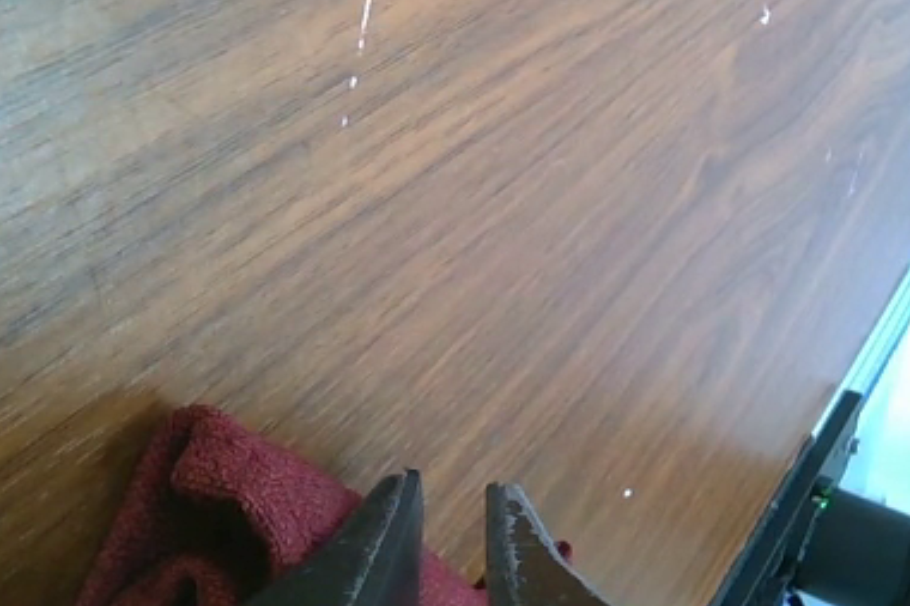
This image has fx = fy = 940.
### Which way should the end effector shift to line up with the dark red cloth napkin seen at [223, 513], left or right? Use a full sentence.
To grasp the dark red cloth napkin seen at [223, 513], the jaws have to slide left.

